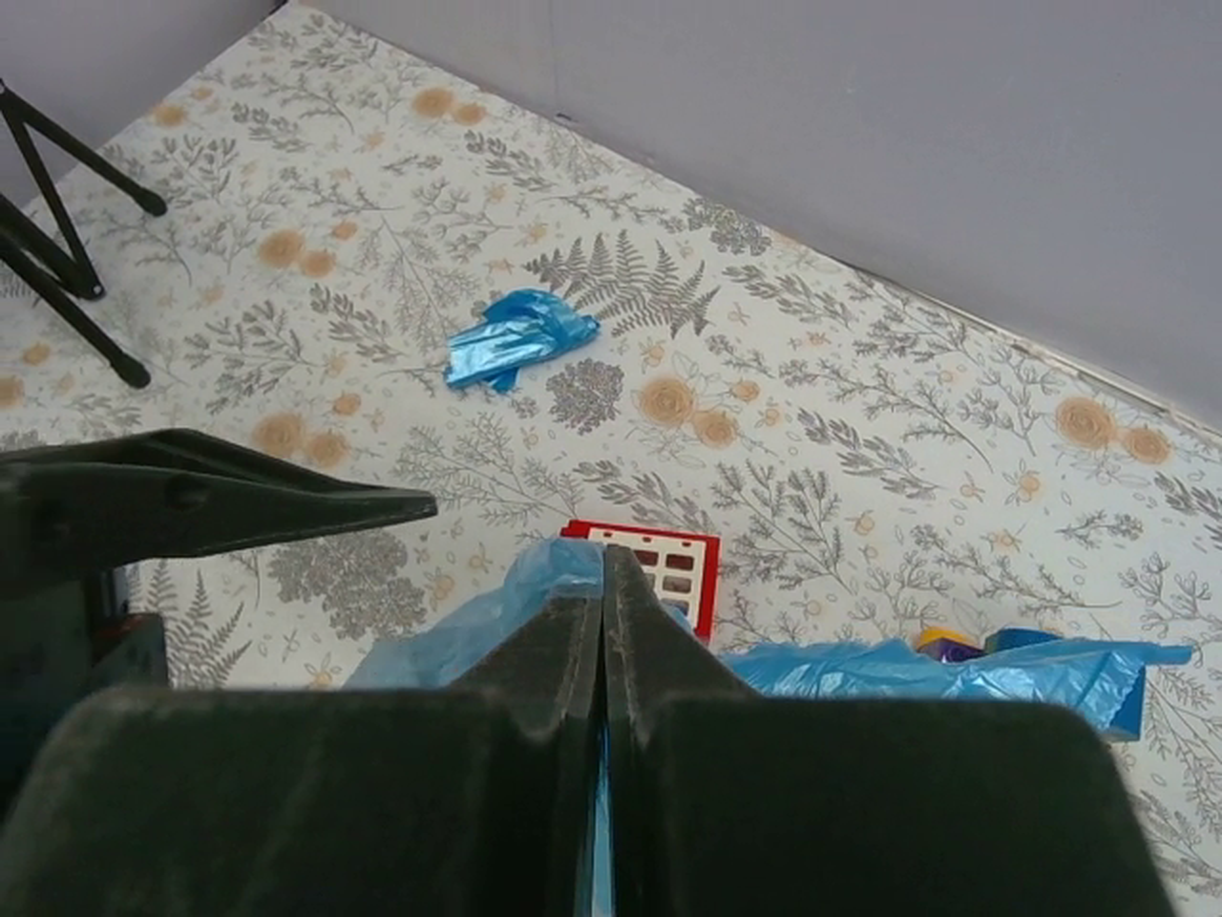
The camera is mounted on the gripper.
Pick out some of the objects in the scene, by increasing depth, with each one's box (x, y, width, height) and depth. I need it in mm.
- red and white box: [559, 520, 161, 122]; 459 mm
- crumpled blue plastic: [443, 288, 157, 106]; 551 mm
- black tripod: [0, 80, 168, 308]; 585 mm

